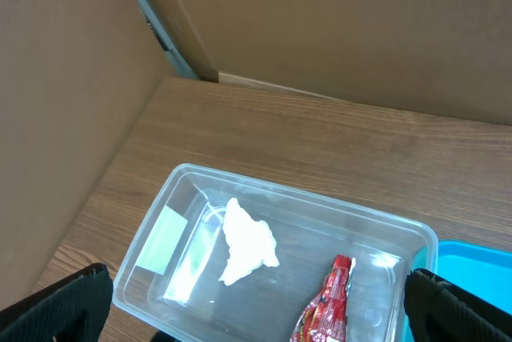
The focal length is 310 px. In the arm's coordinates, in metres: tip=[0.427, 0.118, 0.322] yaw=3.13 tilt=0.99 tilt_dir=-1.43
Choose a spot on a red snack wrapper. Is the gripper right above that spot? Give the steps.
Red snack wrapper: at (320, 326)
Going straight down, the gripper lands at: (312, 328)
Gap right in the picture ≈ 0.010 m
Gap up in the picture ≈ 0.002 m
Picture right, in the arm's axes = (cos(yaw), sin(yaw)) = (cos(3.13), sin(3.13)) = (-1.000, 0.012)
Picture up, in the arm's axes = (-sin(yaw), cos(yaw)) = (-0.012, -1.000)
Move = gap right · picture right + gap up · picture up = 0.010 · (-1.000, 0.012) + 0.002 · (-0.012, -1.000) = (-0.010, -0.002) m
Target = tip + move = (0.427, 0.118) + (-0.010, -0.002) = (0.417, 0.116) m
Length of the move = √((-0.010)² + (-0.002)²) = 0.010 m
Lined up (within 0.02 m)? 0.010 < 0.02, so yes
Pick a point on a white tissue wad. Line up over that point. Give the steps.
White tissue wad: at (249, 237)
Going straight down, the gripper lands at: (312, 328)
Gap right in the picture ≈ -0.071 m
Gap up in the picture ≈ 0.103 m
Picture right, in the arm's axes = (cos(yaw), sin(yaw)) = (cos(3.13), sin(3.13)) = (-1.000, 0.012)
Picture up, in the arm's axes = (-sin(yaw), cos(yaw)) = (-0.012, -1.000)
Move = gap right · picture right + gap up · picture up = -0.071 · (-1.000, 0.012) + 0.103 · (-0.012, -1.000) = (0.070, -0.104) m
Target = tip + move = (0.427, 0.118) + (0.070, -0.104) = (0.497, 0.014) m
Length of the move = √(0.070² + (-0.104)²) = 0.125 m
Lined up already (within 0.02 m)? 0.125 ≥ 0.02, so no
